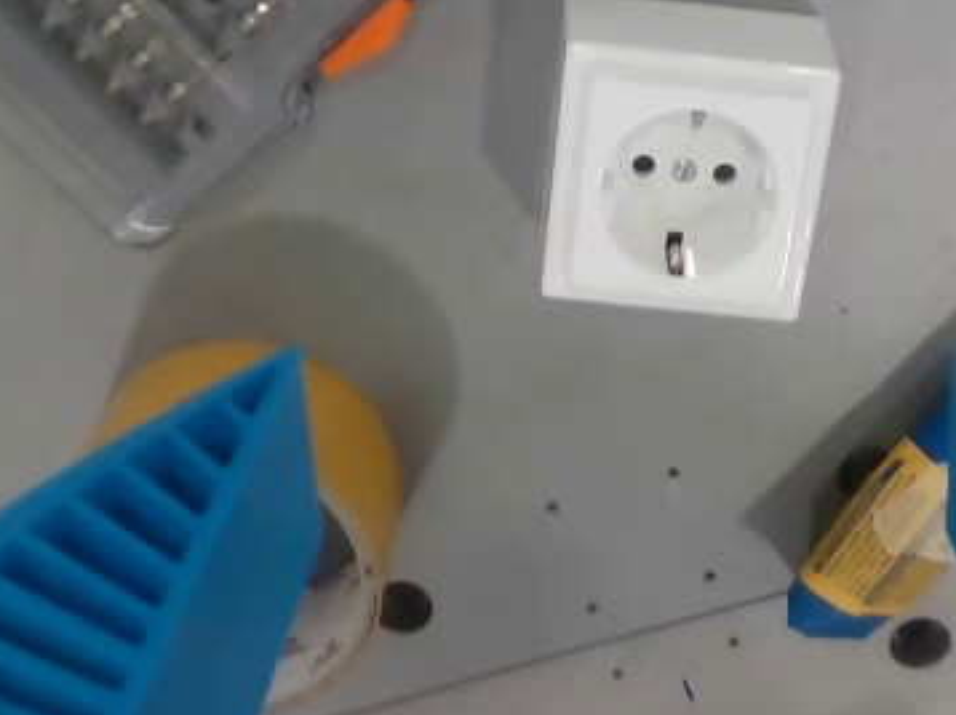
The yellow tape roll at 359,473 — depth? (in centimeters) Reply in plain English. It's roughly 41.1cm from the lens.
